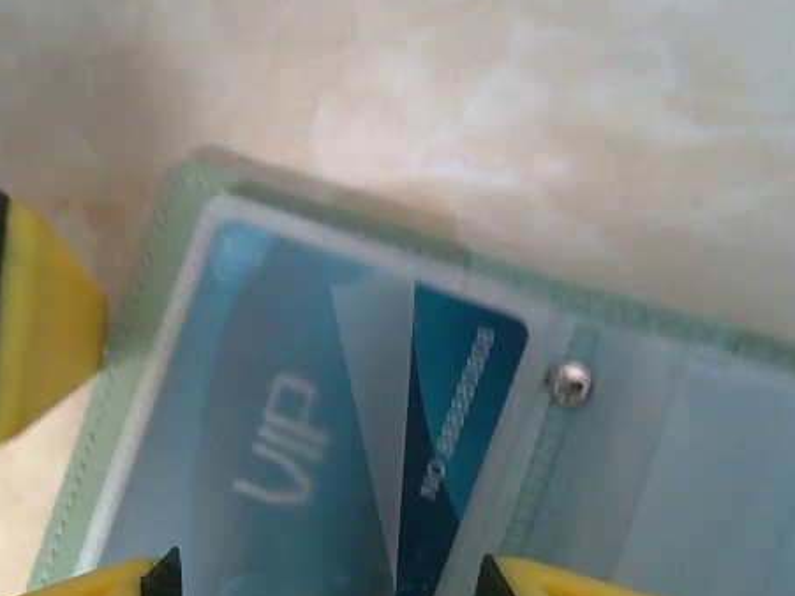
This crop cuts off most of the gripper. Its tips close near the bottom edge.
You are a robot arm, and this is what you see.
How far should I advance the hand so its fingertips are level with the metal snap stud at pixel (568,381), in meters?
Approximately 0.031 m.

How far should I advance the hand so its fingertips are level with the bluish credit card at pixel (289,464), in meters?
Approximately 0.034 m.

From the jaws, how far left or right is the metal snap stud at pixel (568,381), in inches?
It comes to 1.6 in right.

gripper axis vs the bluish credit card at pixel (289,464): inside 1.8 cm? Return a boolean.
True

